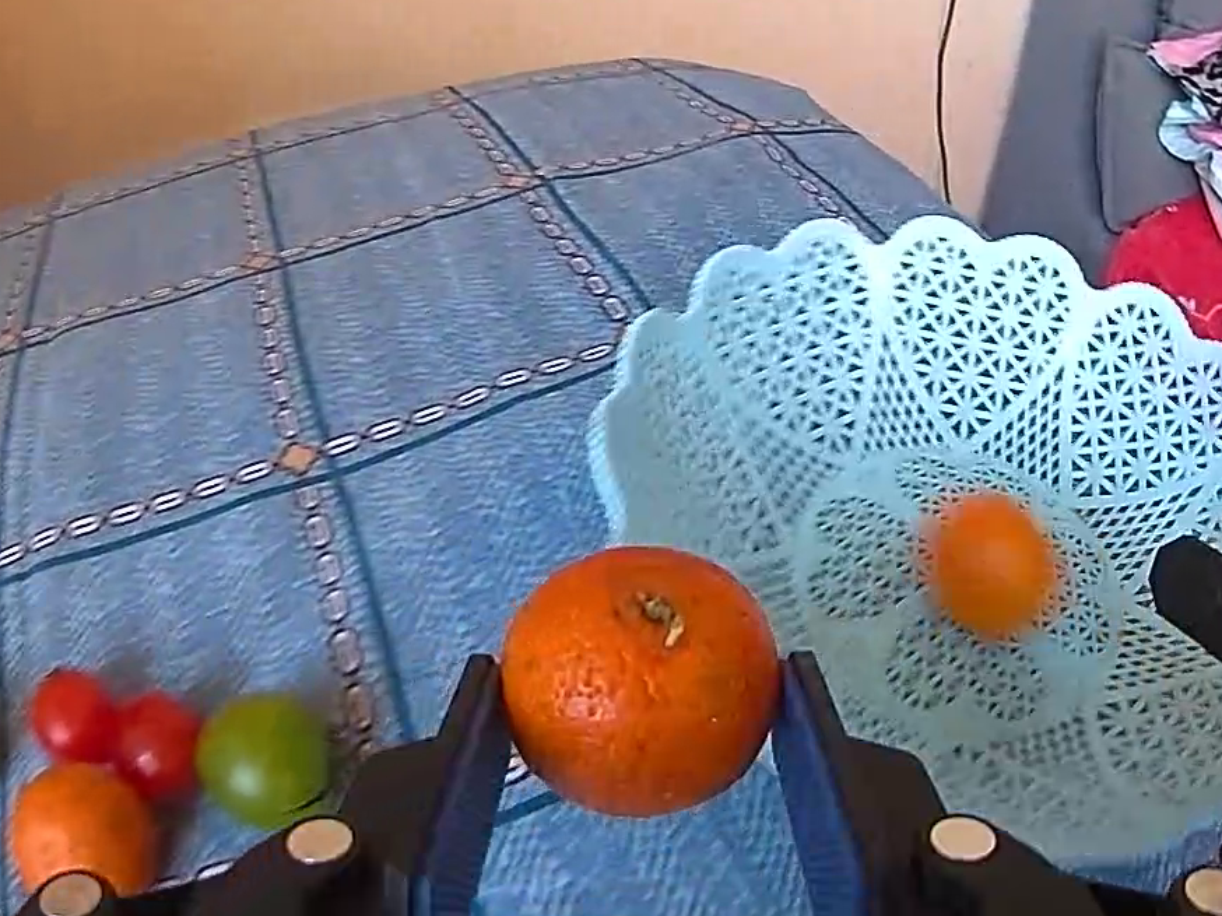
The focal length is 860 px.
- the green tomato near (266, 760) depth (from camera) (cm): 17
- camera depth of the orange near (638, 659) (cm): 10
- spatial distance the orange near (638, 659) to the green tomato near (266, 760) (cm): 12
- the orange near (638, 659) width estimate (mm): 36
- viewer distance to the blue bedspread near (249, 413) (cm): 28
